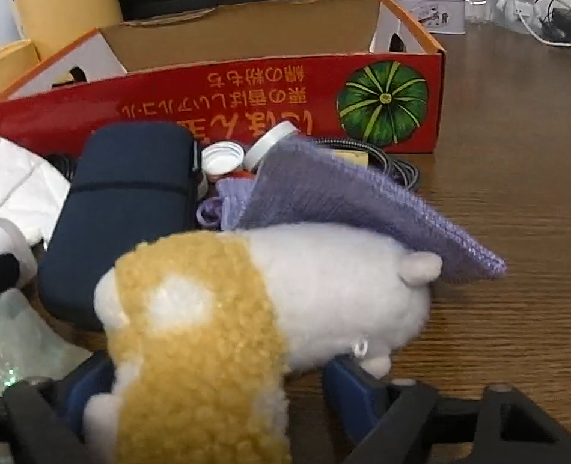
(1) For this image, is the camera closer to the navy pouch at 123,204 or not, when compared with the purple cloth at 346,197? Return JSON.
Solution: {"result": false}
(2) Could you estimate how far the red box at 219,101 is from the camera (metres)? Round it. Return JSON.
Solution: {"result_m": 0.28}
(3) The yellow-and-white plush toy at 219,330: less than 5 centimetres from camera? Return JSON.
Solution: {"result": false}
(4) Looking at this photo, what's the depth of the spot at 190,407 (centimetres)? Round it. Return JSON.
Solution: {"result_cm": 10}
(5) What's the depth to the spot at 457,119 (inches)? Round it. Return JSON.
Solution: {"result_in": 13}
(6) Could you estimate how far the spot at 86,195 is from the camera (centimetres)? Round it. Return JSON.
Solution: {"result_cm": 21}
